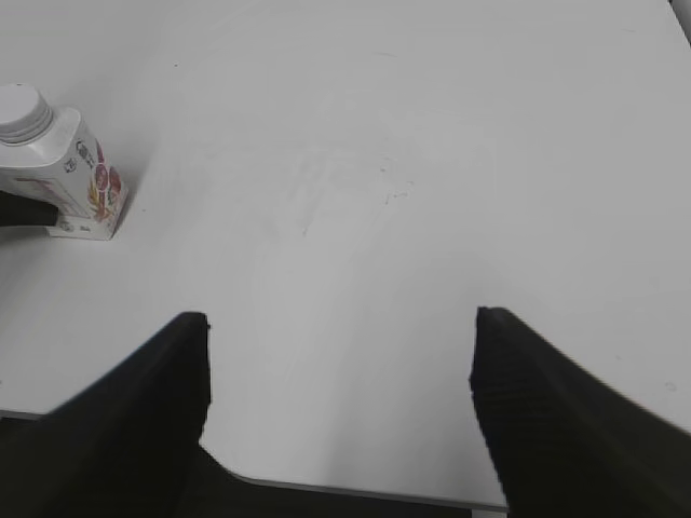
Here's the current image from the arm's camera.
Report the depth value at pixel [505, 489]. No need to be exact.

10 cm

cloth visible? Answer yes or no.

No

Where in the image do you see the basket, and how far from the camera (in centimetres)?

Not in the image

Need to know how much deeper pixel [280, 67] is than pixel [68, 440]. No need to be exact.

49 cm

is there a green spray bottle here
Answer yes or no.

No

